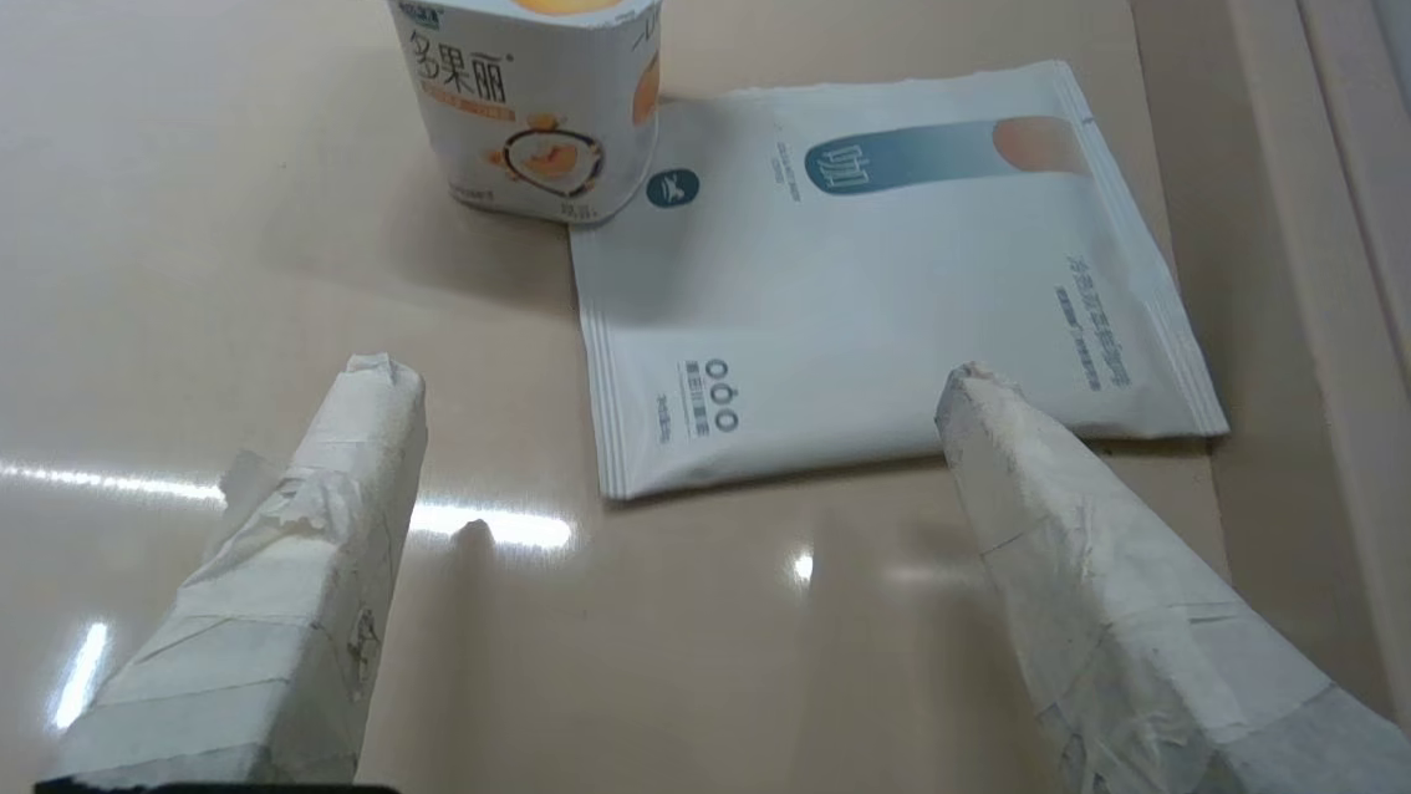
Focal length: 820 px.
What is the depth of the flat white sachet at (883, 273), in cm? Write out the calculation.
Real size ≈ 12.3 cm
Endpoints: (577, 306), (1155, 244)
Size in pixels = √((1155 − 577)² + (306 − 244)²) = 581 px
Distance from the camera = focal length × real size / size in pixels = 820 × 12.3 / 581 = 17.4 cm
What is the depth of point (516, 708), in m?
0.142
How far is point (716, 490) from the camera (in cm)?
15.7
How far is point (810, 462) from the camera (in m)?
0.156
